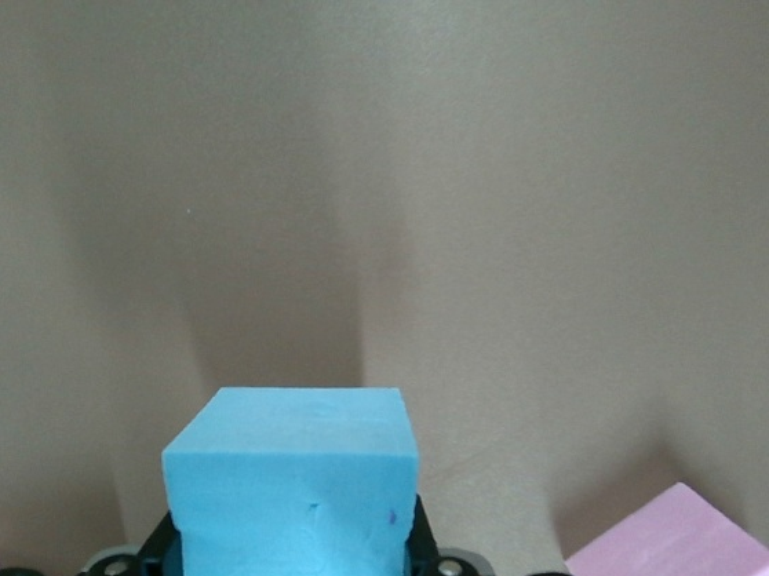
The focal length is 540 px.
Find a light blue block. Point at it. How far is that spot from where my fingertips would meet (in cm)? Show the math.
Where the fingertips would meet: pixel (298, 538), depth: about 16.4 cm
Light blue block: pixel (292, 481), depth: about 12.7 cm
Ahead = object depth - fingertip depth = 12.7 - 16.4 = -3.7 cm
Right of the fingertips: about 0.1 cm
Down from the fingertips: about -2.8 cm
Distance = sqrt(ahead^2 + right^2 + down^2) = sqrt((-3.7)^2 + 0.1^2 + (-2.8)^2) = 4.6 cm
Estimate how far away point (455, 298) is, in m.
0.228
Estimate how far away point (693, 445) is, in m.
0.232
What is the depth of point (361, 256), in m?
0.228
